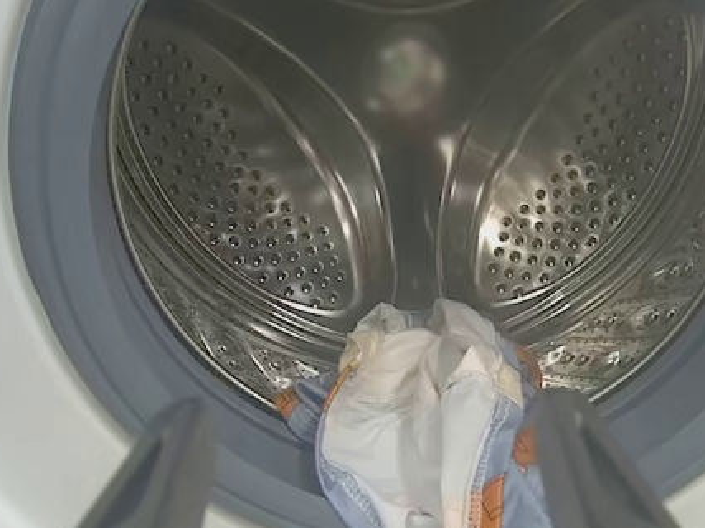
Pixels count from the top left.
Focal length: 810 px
deeper of the spot at (111, 14) and the spot at (20, 518): The spot at (20, 518).
the spot at (18, 355) depth: 316 mm.
distance from camera to the spot at (686, 327): 363 mm.
estimated 3D distance, the spot at (18, 355) to the spot at (20, 518): 78 mm.
